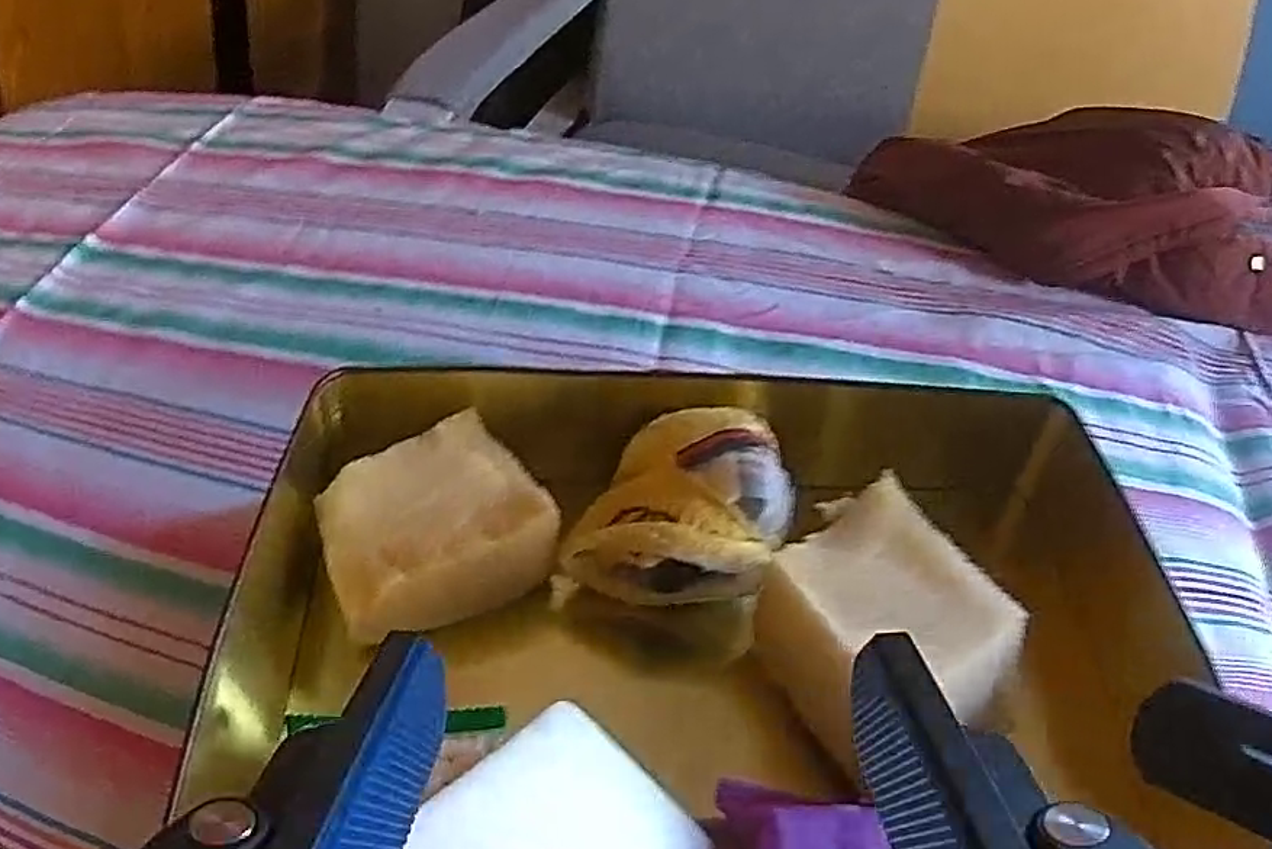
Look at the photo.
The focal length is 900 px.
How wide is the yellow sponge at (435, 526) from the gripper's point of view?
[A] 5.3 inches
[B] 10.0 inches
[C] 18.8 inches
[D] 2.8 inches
[D] 2.8 inches
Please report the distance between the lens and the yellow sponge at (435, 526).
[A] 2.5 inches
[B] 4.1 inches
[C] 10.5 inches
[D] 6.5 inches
[C] 10.5 inches
